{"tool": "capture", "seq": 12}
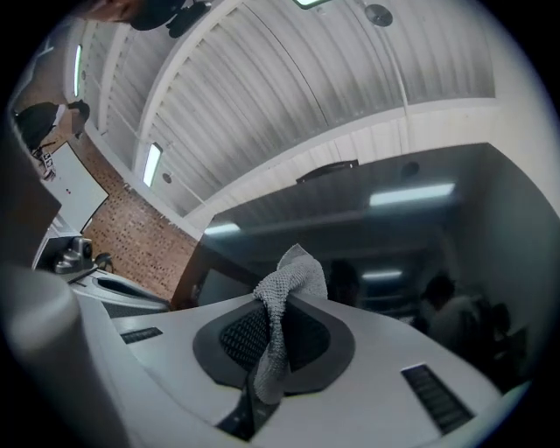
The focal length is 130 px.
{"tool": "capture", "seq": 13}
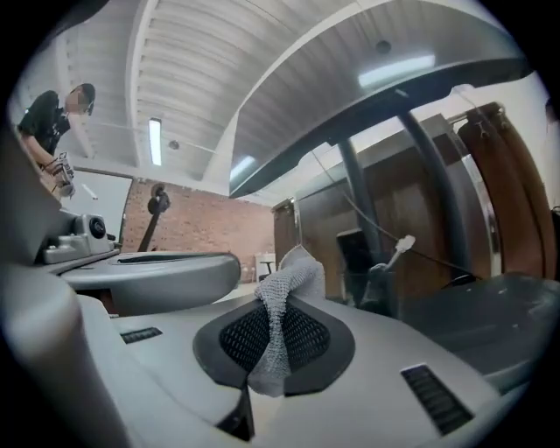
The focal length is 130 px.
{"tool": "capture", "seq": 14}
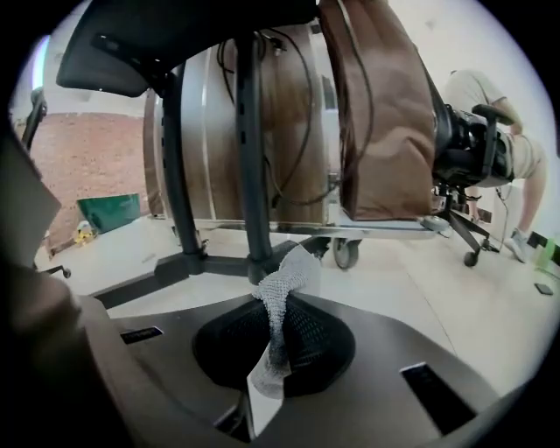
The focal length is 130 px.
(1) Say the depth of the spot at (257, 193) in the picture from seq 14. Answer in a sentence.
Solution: Seen from the camera, the spot at (257, 193) in the picture from seq 14 lies at a depth of 0.23 m.
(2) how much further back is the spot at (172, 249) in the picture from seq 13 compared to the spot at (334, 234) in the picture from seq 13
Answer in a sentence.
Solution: The depth of the spot at (172, 249) in the picture from seq 13 exceeds that of the spot at (334, 234) in the picture from seq 13 by 2.04 m.
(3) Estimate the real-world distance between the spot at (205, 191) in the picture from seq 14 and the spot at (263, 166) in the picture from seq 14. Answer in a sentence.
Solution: The distance separating the spot at (205, 191) in the picture from seq 14 and the spot at (263, 166) in the picture from seq 14 is roughly 0.29 m.
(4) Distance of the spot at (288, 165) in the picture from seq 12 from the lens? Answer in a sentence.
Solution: The spot at (288, 165) in the picture from seq 12 has a depth from the camera of 1.86 m.
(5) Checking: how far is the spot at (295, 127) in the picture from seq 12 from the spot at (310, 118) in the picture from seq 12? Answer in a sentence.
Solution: Taking depth into account, the spot at (295, 127) in the picture from seq 12 and the spot at (310, 118) in the picture from seq 12 are 0.23 m apart.
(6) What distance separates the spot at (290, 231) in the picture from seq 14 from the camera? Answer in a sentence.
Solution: The spot at (290, 231) in the picture from seq 14 lies at roughly 0.34 m from the camera.
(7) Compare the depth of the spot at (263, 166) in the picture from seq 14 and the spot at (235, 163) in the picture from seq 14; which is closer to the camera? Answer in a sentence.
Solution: Of the spot at (235, 163) in the picture from seq 14 and the spot at (263, 166) in the picture from seq 14, the one nearer the lens is the spot at (263, 166) in the picture from seq 14.
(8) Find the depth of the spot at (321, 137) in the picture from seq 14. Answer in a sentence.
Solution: In camera coordinates, the spot at (321, 137) in the picture from seq 14 has a depth of 0.25 m.
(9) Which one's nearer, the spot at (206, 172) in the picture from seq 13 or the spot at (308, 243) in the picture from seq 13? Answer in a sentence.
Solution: Of the spot at (206, 172) in the picture from seq 13 and the spot at (308, 243) in the picture from seq 13, nearest the camera position is the spot at (308, 243) in the picture from seq 13.
